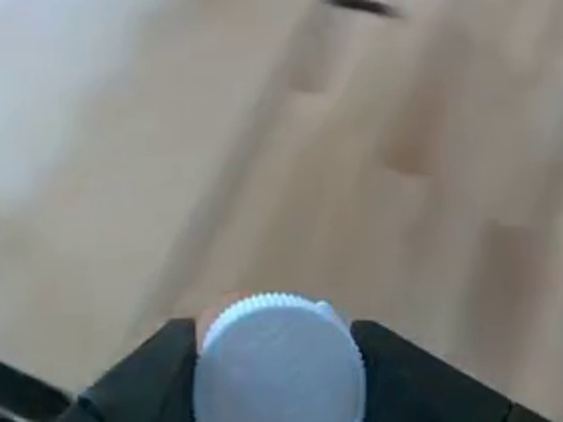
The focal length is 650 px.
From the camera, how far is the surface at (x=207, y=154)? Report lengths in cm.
26.7 cm, roughly.
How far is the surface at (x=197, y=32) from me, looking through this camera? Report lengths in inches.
11.8 in, roughly.
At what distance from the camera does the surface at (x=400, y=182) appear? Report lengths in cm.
Somewhere near 44.1 cm.
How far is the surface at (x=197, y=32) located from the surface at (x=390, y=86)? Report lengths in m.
Around 0.221 m, point to point.
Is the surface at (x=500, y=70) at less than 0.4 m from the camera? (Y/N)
N
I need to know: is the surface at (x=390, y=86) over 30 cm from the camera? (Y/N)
Y
